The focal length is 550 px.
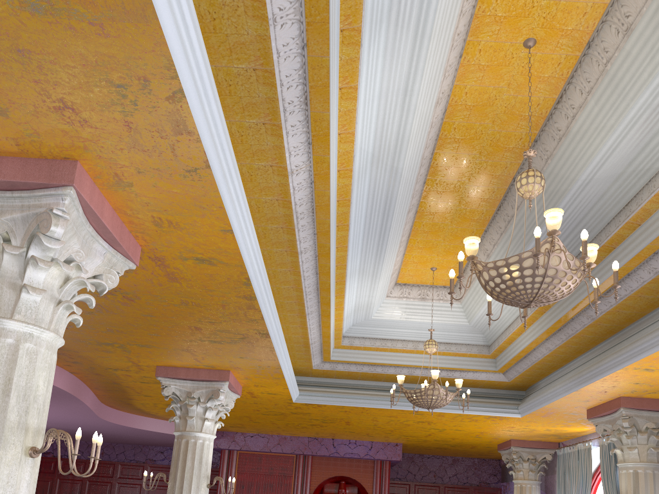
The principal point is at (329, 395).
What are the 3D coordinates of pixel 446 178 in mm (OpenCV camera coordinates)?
(1236, -2293, 5832)

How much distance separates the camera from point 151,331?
6.17 meters

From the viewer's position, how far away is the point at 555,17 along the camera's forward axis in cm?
389

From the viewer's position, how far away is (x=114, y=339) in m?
6.58

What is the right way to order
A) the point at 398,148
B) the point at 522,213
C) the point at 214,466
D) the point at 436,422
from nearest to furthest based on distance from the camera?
the point at 398,148, the point at 522,213, the point at 436,422, the point at 214,466

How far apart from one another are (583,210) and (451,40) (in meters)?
2.26

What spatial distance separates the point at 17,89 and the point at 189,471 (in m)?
5.74

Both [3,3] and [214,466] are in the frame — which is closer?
[3,3]

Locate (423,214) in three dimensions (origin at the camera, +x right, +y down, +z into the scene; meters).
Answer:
(1.12, -2.15, 6.56)

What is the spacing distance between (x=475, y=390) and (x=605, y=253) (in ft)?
16.0

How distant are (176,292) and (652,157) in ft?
13.5

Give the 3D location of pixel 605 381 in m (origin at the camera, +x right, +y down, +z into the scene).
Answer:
(3.47, -0.18, 6.92)

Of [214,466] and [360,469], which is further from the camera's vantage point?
[214,466]

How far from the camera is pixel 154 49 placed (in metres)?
2.28

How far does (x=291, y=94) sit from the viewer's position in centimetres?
329

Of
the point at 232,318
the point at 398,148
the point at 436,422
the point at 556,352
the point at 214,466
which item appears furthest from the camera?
the point at 214,466

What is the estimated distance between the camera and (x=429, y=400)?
24.1ft

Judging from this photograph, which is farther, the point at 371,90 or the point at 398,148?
the point at 398,148

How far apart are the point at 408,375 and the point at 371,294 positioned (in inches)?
85.6

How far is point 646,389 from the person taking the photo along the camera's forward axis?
7.19 m

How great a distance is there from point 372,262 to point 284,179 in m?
2.85

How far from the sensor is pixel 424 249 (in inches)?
292

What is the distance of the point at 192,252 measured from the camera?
4129 millimetres
